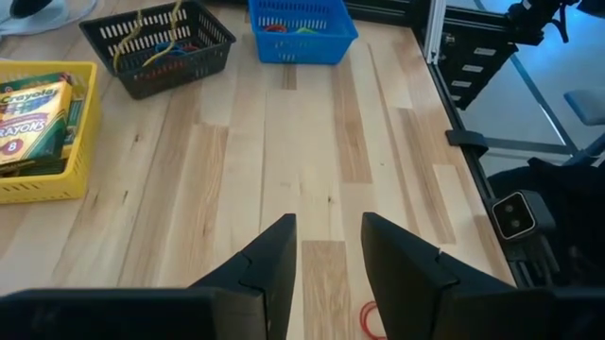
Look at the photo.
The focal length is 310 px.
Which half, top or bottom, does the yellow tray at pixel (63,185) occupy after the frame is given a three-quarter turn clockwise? bottom
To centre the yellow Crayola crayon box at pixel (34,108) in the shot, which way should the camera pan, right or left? left
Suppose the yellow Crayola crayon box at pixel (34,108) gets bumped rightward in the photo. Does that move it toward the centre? yes
